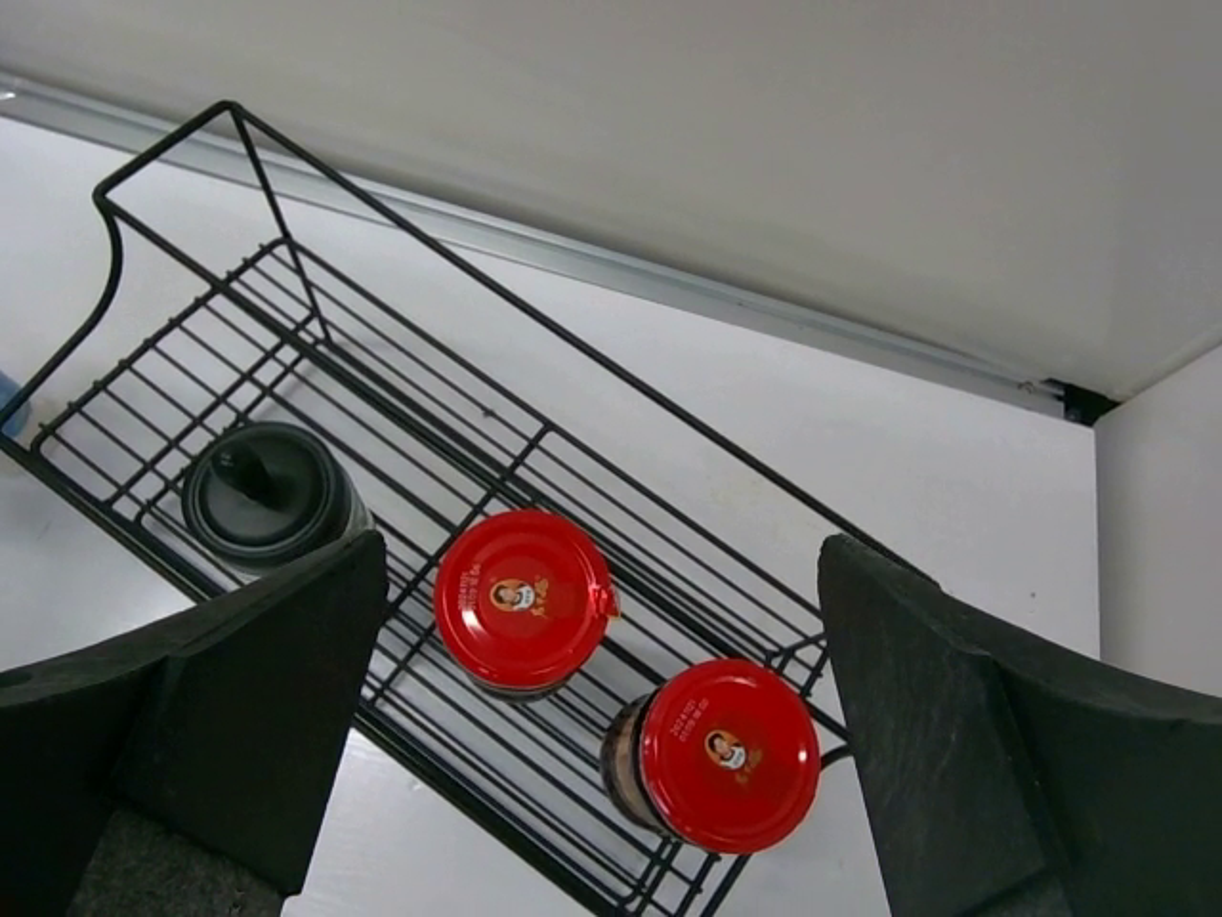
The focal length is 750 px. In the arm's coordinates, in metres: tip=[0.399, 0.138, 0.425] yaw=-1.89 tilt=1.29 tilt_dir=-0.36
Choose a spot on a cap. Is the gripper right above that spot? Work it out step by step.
Cap: pixel (264, 491)
Going straight down, the gripper lands at: (565, 655)
Offset right in the picture ≈ -0.122 m
Offset up in the picture ≈ 0.064 m
Picture right, in the arm's axes = (cos(yaw), sin(yaw)) = (cos(-1.89), sin(-1.89)) = (-0.314, -0.949)
Picture up, in the arm's axes = (-sin(yaw), cos(yaw)) = (0.949, -0.314)
Move = offset right × picture right + offset up × picture up = -0.122 × (-0.314, -0.949) + 0.064 × (0.949, -0.314) = (0.099, 0.096) m
New position = tip + move = (0.399, 0.138) + (0.099, 0.096) = (0.498, 0.234) m
Distance to move = √(0.099² + 0.096²) = 0.138 m
Lined up (within 0.02 m)? 0.138 ≥ 0.02, so no
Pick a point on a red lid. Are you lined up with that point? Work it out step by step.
Red lid: pixel (524, 600)
Going straight down, the gripper lands at: (565, 655)
Offset right in the picture ≈ -0.017 m
Offset up in the picture ≈ 0.020 m
Picture right, in the arm's axes = (cos(yaw), sin(yaw)) = (cos(-1.89), sin(-1.89)) = (-0.314, -0.949)
Picture up, in the arm's axes = (-sin(yaw), cos(yaw)) = (0.949, -0.314)
Move = offset right × picture right + offset up × picture up = -0.017 × (-0.314, -0.949) + 0.020 × (0.949, -0.314) = (0.024, 0.010) m
New position = tip + move = (0.399, 0.138) + (0.024, 0.010) = (0.423, 0.148) m
Distance to move = √(0.024² + 0.010²) = 0.026 m
Lined up (within 0.02 m)? 0.026 ≥ 0.02, so no
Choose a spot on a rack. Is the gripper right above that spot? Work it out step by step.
Rack: pixel (455, 449)
Going straight down, the gripper lands at: (565, 655)
Offset right in the picture ≈ -0.079 m
Offset up in the picture ≈ 0.189 m
Picture right, in the arm's axes = (cos(yaw), sin(yaw)) = (cos(-1.89), sin(-1.89)) = (-0.314, -0.949)
Picture up, in the arm's axes = (-sin(yaw), cos(yaw)) = (0.949, -0.314)
Move = offset right × picture right + offset up × picture up = -0.079 × (-0.314, -0.949) + 0.189 × (0.949, -0.314) = (0.204, 0.016) m
New position = tip + move = (0.399, 0.138) + (0.204, 0.016) = (0.603, 0.154) m
Distance to move = √(0.204² + 0.016²) = 0.205 m
Lined up (within 0.02 m)? 0.205 ≥ 0.02, so no
